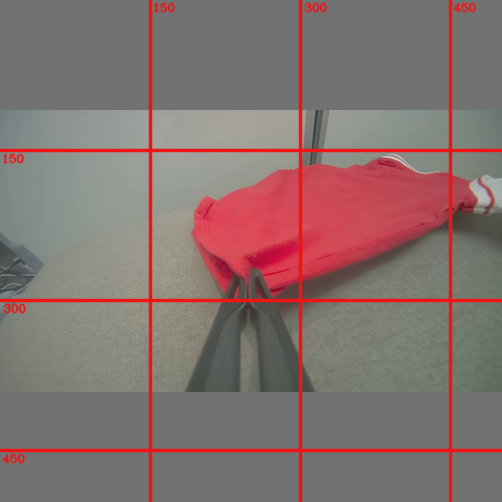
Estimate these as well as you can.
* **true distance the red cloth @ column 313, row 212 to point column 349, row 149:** 53 cm
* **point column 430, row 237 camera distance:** 21 cm
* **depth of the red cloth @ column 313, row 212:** 23 cm
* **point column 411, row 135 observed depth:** 61 cm
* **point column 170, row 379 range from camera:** 14 cm
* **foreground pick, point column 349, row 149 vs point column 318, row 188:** point column 318, row 188
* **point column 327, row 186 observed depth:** 28 cm
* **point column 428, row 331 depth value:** 14 cm
